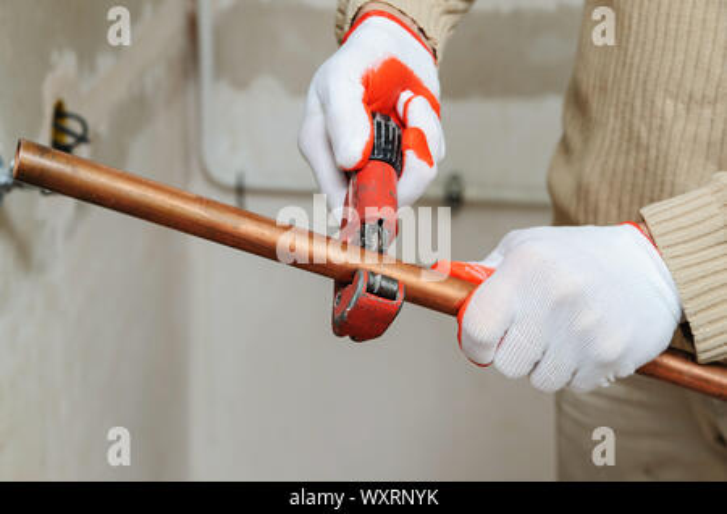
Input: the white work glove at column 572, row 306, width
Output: Just about 11.3 centimetres.
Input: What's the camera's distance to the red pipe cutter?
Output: That's 59.0 centimetres.
